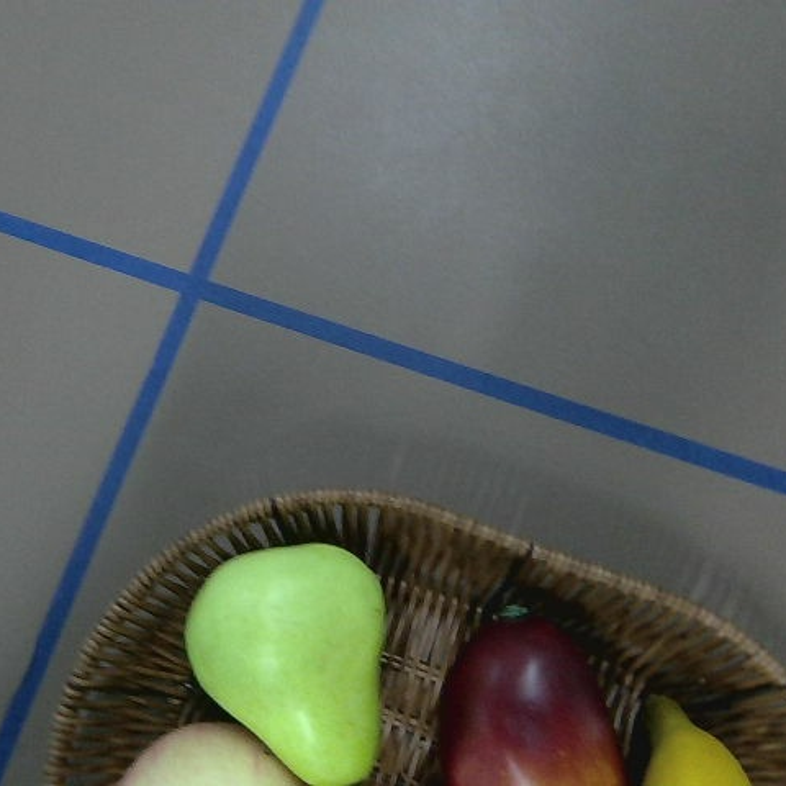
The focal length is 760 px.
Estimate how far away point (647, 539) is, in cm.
31.7
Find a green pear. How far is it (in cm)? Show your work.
Location: (285, 623)
Endpoints: (192, 664), (380, 664)
Size in the image = 380 - 192 = 188 px
Real size ≈ 6.7 cm
Distance = focal length * real size / size in the image = 760 * 6.7 / 188 = 27.1 cm
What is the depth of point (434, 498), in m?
0.33
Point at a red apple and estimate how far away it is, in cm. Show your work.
Location: (526, 721)
Endpoints: (441, 700), (601, 700)
Size in the image = 601 - 441 = 160 px
Real size ≈ 5.5 cm
Distance = focal length * real size / size in the image = 760 * 5.5 / 160 = 26.1 cm
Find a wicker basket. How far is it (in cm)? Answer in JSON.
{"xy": [449, 569], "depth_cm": 29.2}
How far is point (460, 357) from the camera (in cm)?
33.5
